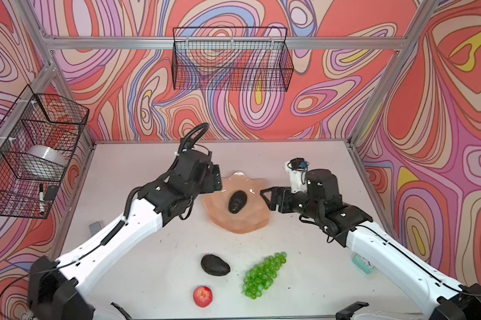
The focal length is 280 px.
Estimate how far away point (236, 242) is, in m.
0.935
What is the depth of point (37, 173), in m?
0.749
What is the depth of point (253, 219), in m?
0.974
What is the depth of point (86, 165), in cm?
120.7
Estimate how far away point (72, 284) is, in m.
0.406
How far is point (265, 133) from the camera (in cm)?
125.1
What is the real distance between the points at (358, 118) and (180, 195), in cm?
100.9
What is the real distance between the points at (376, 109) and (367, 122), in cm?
7.3
